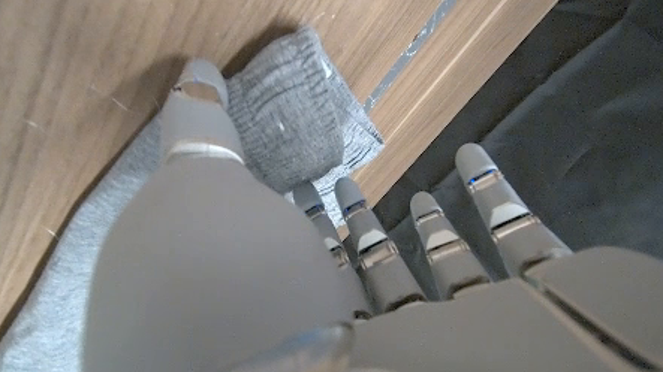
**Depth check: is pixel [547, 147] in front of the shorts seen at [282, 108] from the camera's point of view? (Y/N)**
N

